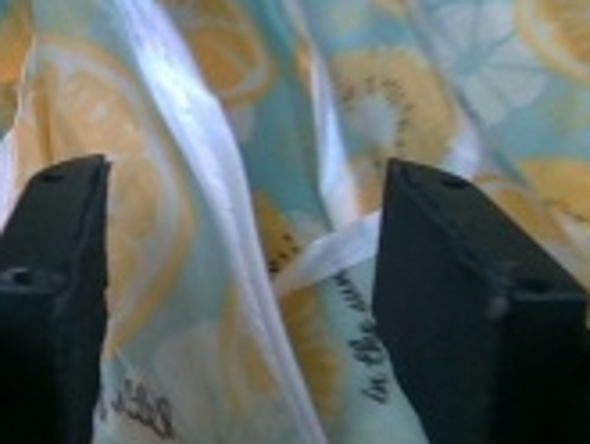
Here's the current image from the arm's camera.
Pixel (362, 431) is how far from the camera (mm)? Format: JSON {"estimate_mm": 175}
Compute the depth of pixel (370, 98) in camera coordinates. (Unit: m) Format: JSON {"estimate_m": 0.213}
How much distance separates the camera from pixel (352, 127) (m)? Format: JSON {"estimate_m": 0.209}
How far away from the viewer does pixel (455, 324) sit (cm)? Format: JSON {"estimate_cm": 8.4}
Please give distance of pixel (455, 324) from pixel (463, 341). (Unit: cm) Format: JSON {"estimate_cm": 0.2}
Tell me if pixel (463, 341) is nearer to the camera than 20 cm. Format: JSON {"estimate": true}
